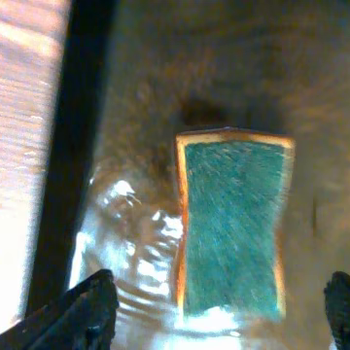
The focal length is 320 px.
Query: Is the gap between the fingertips and the green sponge located at (x=231, y=219) smaller than 7 centimeters?
Result: yes
